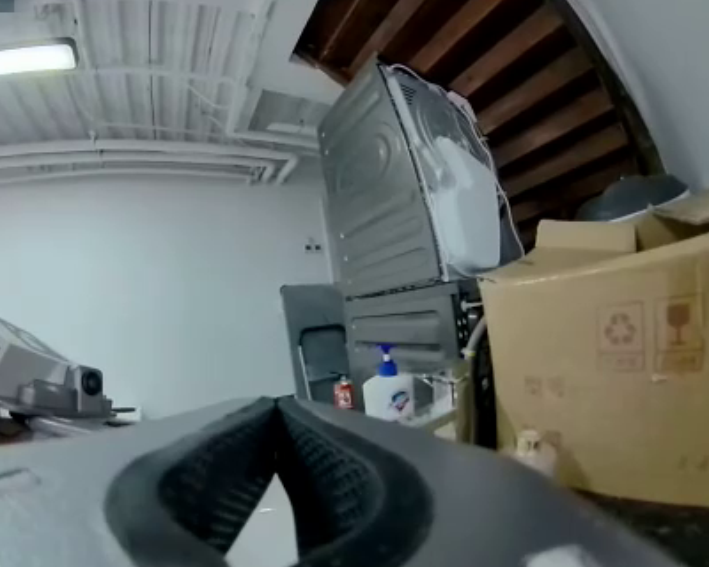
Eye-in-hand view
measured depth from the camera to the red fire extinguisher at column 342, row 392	141 cm
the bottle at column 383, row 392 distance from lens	43 cm
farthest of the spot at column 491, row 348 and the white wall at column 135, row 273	the white wall at column 135, row 273
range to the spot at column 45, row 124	104 cm
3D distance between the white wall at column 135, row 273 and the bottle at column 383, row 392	221 cm
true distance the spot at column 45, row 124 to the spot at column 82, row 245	117 cm
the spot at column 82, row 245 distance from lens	145 cm
